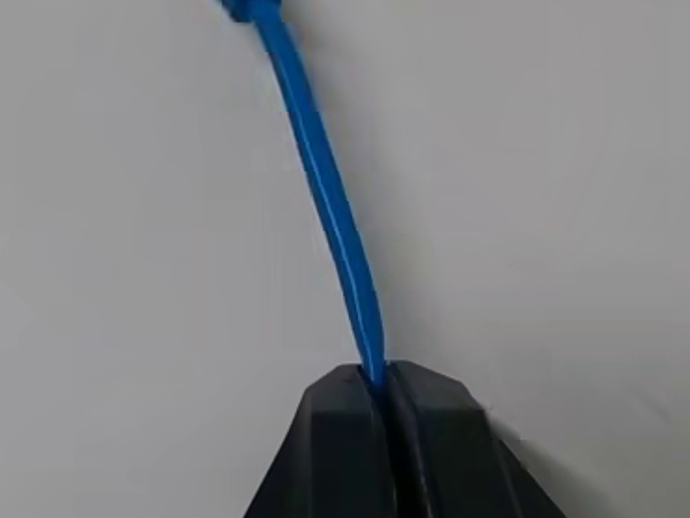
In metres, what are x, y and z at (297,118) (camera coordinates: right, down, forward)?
(-0.007, -0.020, 0.107)

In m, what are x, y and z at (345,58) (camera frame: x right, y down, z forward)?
(0.000, -0.035, 0.131)

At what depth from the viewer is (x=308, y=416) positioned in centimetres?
7.7

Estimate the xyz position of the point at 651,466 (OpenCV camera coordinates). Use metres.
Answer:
(0.041, 0.028, 0.097)

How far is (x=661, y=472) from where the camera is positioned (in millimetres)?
97

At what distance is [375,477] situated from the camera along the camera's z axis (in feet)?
0.223

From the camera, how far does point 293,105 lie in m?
0.108

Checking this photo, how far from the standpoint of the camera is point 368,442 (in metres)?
0.072

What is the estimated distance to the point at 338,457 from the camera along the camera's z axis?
0.070 meters

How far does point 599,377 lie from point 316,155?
5.0cm

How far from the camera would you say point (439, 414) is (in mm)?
76

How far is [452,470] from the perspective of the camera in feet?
0.226

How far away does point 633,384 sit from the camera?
0.335 feet
